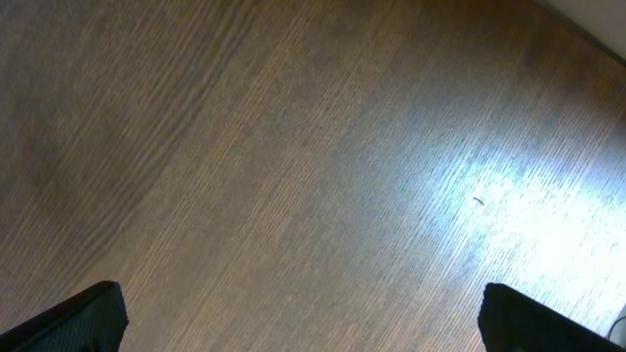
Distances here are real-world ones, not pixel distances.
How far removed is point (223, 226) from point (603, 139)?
30.9 centimetres

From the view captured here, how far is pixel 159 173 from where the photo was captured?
0.27m

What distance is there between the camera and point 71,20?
253 mm

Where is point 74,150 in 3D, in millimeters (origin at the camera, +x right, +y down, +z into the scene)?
(-172, -19, 260)

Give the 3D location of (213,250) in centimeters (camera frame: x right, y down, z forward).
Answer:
(-7.4, 5.5, 27.8)

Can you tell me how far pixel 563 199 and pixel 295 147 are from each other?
220mm

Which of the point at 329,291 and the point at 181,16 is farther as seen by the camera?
the point at 329,291

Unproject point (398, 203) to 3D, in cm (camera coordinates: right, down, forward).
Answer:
(6.6, 2.1, 29.1)

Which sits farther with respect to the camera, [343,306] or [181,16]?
[343,306]

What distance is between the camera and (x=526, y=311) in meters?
0.08

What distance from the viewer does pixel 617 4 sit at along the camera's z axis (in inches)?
9.02

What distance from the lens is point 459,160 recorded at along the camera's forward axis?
0.965 feet

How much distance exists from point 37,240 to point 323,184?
213 mm

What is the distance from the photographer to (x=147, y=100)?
10.36 inches

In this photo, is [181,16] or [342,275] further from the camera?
[342,275]

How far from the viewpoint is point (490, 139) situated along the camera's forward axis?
0.30m

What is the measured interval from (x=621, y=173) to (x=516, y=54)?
0.434 ft

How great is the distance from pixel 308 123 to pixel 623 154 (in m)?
0.26

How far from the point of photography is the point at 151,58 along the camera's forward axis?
0.856 ft

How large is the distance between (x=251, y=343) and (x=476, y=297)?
182 mm

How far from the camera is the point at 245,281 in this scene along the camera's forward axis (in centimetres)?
28.2
